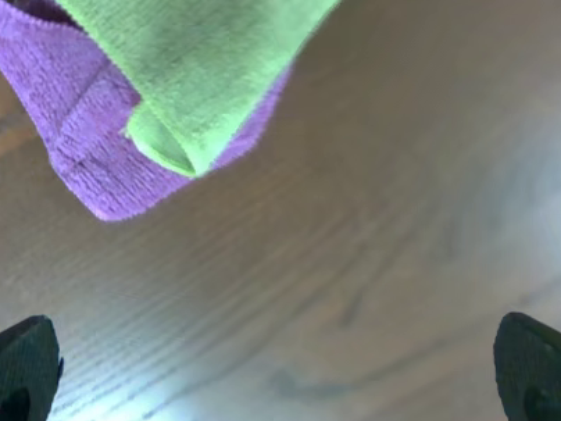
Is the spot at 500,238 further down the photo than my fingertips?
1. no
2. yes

1.

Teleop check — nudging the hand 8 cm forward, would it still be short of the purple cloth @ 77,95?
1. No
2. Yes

2.

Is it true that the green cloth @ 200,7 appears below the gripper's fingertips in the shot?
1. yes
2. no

2.

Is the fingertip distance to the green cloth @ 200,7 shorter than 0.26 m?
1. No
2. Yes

2.

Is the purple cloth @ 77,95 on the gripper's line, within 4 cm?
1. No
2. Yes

1.

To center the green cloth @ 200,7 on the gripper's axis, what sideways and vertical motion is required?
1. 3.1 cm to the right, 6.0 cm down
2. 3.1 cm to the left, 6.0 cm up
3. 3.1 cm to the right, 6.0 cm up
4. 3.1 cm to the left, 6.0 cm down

2.

